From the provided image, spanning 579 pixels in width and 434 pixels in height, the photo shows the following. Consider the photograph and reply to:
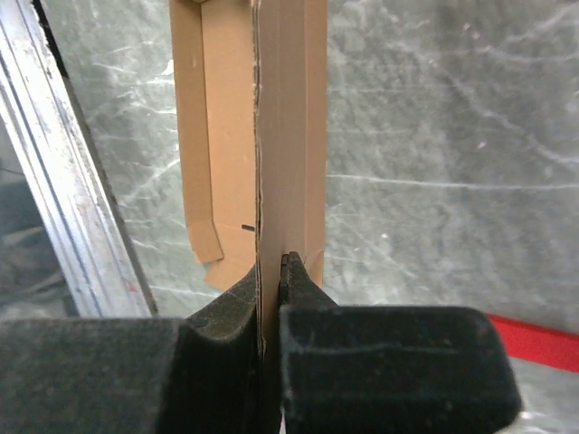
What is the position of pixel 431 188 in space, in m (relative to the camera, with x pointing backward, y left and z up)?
(-0.300, -0.114, 0.022)

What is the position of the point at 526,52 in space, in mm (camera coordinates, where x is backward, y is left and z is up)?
(-270, -176, 124)

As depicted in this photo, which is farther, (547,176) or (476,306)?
(476,306)

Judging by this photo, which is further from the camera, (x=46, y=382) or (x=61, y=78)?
(x=61, y=78)

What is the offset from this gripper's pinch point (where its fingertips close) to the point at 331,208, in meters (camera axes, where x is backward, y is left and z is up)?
(-0.173, -0.035, 0.022)

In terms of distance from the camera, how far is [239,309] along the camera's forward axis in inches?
3.33

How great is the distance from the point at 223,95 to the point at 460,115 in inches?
7.96

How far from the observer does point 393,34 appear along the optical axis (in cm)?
28.8

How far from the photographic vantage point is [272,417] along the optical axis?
0.09 meters

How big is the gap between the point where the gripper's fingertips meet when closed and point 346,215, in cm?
17.7

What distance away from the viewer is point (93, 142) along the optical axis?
367 millimetres

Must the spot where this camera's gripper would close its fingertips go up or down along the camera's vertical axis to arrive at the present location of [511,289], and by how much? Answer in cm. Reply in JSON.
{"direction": "down", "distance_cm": 4.7}

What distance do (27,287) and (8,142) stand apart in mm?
171

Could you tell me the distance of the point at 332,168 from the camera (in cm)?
31.6

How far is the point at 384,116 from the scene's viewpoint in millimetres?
299

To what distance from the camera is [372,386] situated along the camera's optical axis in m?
0.03

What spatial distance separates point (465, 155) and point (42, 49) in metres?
0.42

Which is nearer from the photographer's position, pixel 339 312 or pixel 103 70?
pixel 339 312

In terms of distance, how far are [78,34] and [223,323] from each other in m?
0.40

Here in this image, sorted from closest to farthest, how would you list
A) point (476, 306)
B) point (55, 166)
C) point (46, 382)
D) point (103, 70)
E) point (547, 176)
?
point (46, 382)
point (547, 176)
point (476, 306)
point (103, 70)
point (55, 166)

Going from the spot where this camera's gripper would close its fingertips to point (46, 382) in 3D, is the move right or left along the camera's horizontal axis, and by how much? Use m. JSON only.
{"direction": "left", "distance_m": 0.018}

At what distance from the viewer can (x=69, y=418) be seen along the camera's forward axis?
29mm

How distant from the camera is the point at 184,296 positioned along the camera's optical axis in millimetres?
370

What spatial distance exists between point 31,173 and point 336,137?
0.34 m

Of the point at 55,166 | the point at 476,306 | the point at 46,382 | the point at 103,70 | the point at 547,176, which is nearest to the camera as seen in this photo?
the point at 46,382

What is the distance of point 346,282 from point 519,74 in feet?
0.72

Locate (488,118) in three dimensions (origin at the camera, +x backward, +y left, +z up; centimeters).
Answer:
(-28.2, -15.3, 7.7)
